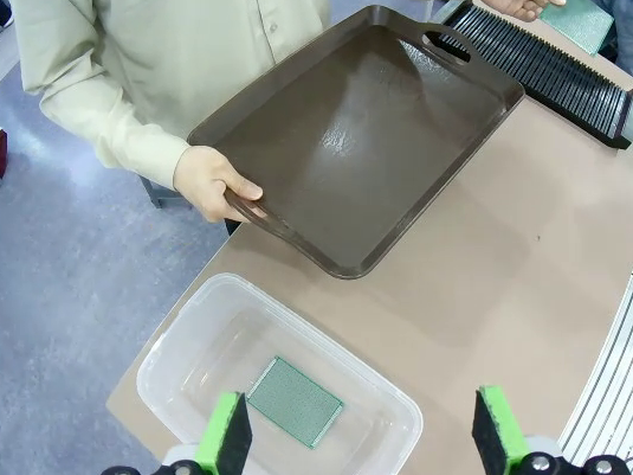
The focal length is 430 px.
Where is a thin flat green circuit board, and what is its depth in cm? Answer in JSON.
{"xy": [296, 403], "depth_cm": 56.7}
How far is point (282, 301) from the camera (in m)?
0.616
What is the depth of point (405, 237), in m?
0.654
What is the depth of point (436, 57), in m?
0.583
